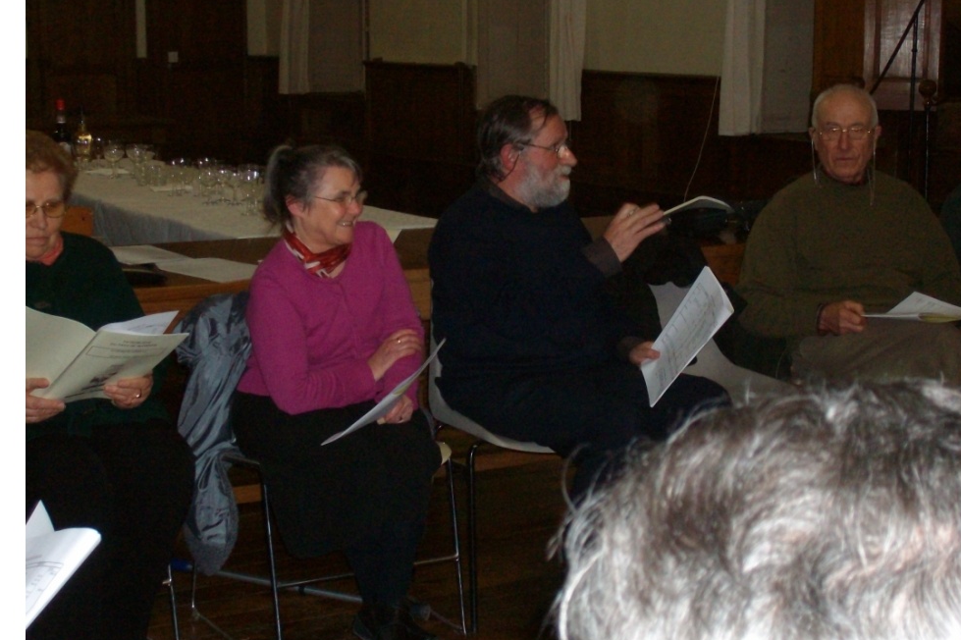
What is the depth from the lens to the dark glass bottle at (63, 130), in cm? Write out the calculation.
Opposite edges: (58, 98), (68, 153)
True span parallel to the image plane ~ 32.1 cm
Span in pixels = sqrt((68 - 58)**2 + (153 - 98)**2) = 56 px
Focal length ~ 1310 px
Distance from the camera = focal length * true span / span in pixels = 1310 * 32.1 / 56 = 750.9 cm
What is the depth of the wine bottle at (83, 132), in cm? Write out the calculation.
Opposite edges: (83, 110), (83, 161)
True span parallel to the image plane ~ 27.5 cm
Span in pixels = 161 - 110 = 51 px
Distance from the camera = focal length * true span / span in pixels = 1310 * 27.5 / 51 = 706.4 cm
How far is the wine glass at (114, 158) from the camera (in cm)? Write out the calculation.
Opposite edges: (113, 141), (113, 177)
True span parallel to the image plane ~ 18.5 cm
Span in pixels = 177 - 141 = 36 px
Distance from the camera = focal length * true span / span in pixels = 1310 * 18.5 / 36 = 673.2 cm
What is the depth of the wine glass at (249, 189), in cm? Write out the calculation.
Opposite edges: (247, 164), (248, 213)
True span parallel to the image plane ~ 20.7 cm
Span in pixels = sqrt((248 - 247)**2 + (213 - 164)**2) = 49 px
Distance from the camera = focal length * true span / span in pixels = 1310 * 20.7 / 49 = 553.4 cm
